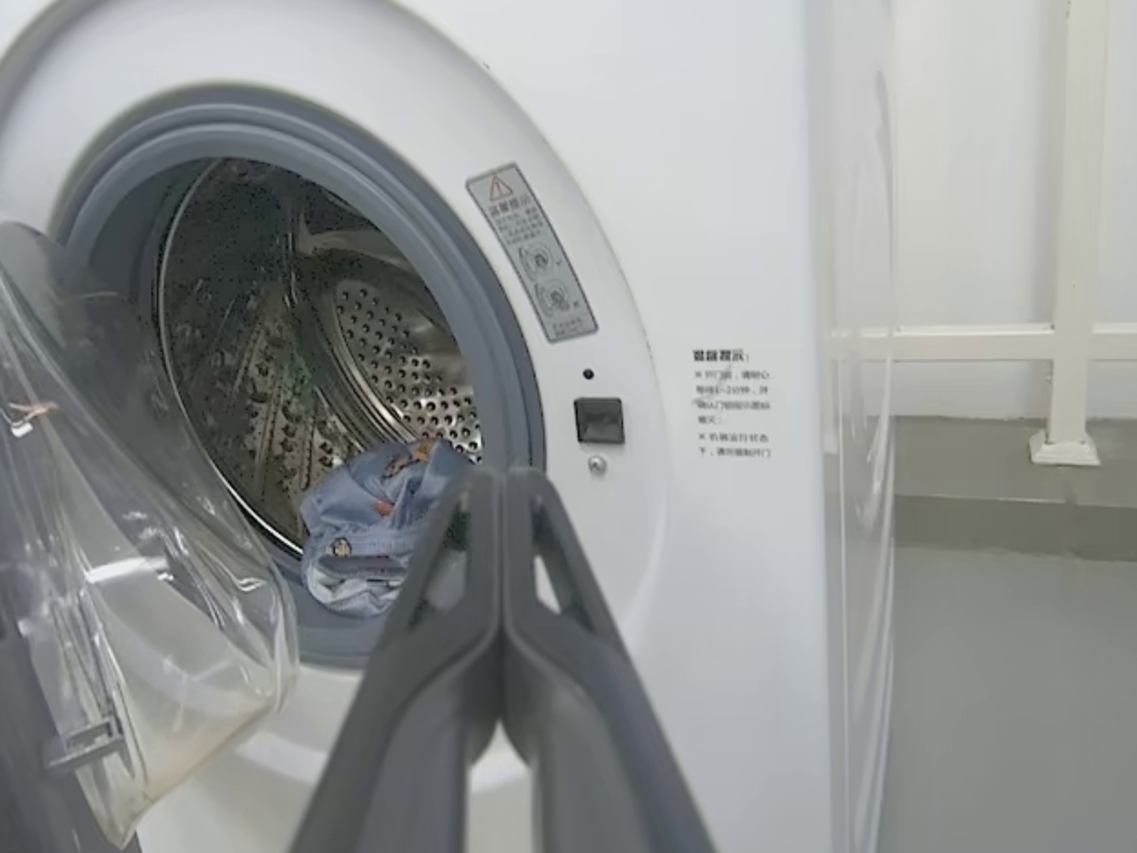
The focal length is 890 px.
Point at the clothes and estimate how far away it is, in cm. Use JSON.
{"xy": [372, 522], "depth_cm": 56.6}
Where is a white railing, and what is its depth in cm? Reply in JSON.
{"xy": [1085, 239], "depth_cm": 90.6}
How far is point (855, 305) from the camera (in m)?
0.39
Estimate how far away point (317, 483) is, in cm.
59.3
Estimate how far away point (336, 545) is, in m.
0.57
